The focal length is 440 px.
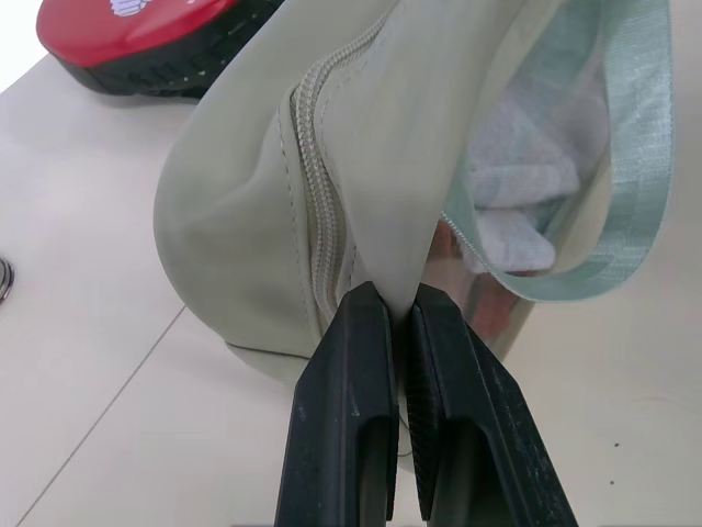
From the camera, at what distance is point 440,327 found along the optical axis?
7.2 centimetres

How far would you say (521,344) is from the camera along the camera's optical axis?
18.4cm

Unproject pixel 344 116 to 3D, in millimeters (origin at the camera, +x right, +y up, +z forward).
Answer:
(-1, 32, 94)

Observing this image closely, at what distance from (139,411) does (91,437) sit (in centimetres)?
3.0

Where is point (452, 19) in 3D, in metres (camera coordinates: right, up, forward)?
(0.020, 0.050, 0.086)

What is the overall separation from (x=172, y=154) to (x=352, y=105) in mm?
64

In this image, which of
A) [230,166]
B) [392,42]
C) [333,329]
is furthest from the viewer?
[230,166]

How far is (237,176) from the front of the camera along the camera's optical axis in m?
0.115

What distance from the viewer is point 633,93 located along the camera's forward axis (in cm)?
16.1

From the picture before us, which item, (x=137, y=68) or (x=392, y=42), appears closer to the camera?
(x=392, y=42)

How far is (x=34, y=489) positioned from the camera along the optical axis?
0.225 meters

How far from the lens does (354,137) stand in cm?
8.9

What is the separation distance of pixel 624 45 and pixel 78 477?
31.8 cm

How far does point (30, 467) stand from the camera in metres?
0.233

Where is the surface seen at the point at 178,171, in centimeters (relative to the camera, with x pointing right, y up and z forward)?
(-4.9, 2.7, 12.3)

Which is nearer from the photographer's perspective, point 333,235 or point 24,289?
point 333,235

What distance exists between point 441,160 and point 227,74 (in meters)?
0.087

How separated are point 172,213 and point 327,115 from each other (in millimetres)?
55

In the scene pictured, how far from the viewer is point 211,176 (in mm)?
118

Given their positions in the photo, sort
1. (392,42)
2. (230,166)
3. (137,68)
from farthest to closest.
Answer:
(137,68), (230,166), (392,42)

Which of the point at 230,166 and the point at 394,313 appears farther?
the point at 230,166

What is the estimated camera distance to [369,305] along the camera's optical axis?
0.076 m

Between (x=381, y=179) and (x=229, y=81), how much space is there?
0.074 meters
